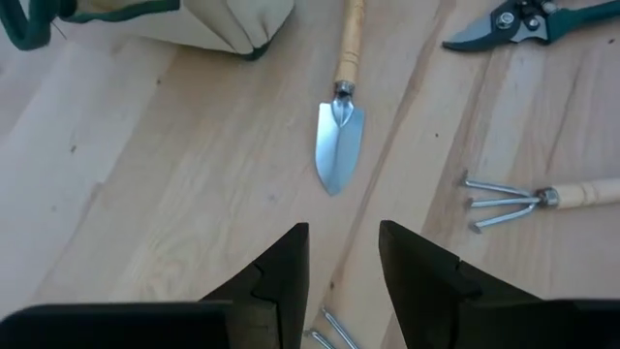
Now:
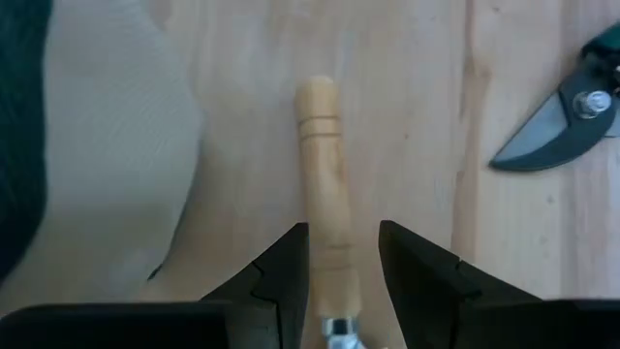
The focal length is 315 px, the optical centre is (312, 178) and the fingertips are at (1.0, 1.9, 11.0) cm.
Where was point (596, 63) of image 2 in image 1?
[513, 0]
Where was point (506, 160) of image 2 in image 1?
[456, 42]
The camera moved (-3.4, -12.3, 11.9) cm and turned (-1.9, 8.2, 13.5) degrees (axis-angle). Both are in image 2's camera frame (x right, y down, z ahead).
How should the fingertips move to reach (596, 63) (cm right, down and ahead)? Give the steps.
Same point in image 1: (513, 0)
Lens distortion: small
Corrected for the turn = (513, 0) rotated by (1.9, -8.2, -13.5) degrees = (414, -37)
Parallax in x = 414 - 596 = -182 px
Pixels from centre = 414 - 312 = 102 px
Depth = (focal length * move right - pixels from centre * move ahead) / parallax = (315 * (-3.4) - 102 * 11.9) / (-182) = (-1071 - 1213.8) / (-182) = -2284.8 / (-182) = 12.6 cm
Right of the camera = (x - centre x) * depth / focal length = (596 - 312) * 12.6 / 315 = 11.4 cm
Down from the camera = (y - centre y) * depth / focal length = (63 - 178) * 12.6 / 315 = -4.6 cm
Offset = (right, down, depth) - fingertips = (11.4, -4.6, 12.6) - (1.0, 1.9, 11.0) = (10.4, -6.5, 1.6) cm
Between the fingers? no
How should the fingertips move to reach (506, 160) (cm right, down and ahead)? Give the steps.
Same point in image 1: (456, 42)
Lens distortion: small
Corrected for the turn = (456, 42) rotated by (1.9, -8.2, -13.5) degrees = (372, 12)
Parallax in y = 12 - 160 = -148 px
Pixels from centre = 12 - 178 = -166 px
Depth = (focal length * move down - pixels from centre * move ahead) / parallax = (315 * (-12.3) - (-166) * 11.9) / (-148) = (-3874.5 - (-1975.4)) / (-148) = -1899.1 / (-148) = 12.8 cm
Right of the camera = (x - centre x) * depth / focal length = (506 - 312) * 12.8 / 315 = 7.9 cm
Down from the camera = (y - centre y) * depth / focal length = (160 - 178) * 12.8 / 315 = -0.7 cm
Offset = (right, down, depth) - fingertips = (7.9, -0.7, 12.8) - (1.0, 1.9, 11.0) = (6.9, -2.6, 1.8) cm
Between the fingers? no
